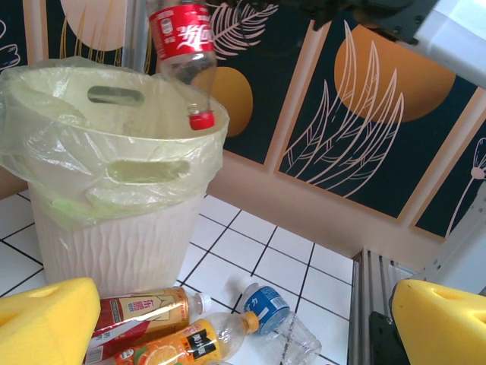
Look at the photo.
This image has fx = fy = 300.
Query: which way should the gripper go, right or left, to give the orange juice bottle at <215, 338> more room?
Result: Right.
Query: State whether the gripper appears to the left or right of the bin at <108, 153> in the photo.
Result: Right.
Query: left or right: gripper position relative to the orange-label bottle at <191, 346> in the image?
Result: Right.
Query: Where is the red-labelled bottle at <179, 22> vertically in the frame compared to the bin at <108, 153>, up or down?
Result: Up.
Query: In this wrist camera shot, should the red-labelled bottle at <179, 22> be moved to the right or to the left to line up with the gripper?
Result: Right.
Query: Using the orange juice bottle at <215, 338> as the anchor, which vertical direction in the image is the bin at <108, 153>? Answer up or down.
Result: Up.
